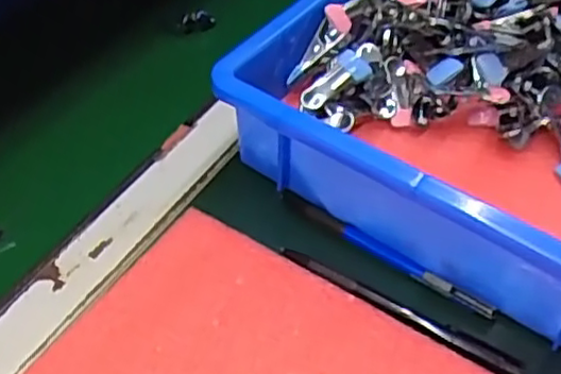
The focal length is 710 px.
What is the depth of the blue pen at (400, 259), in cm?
42.2
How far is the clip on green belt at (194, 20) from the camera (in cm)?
61.2
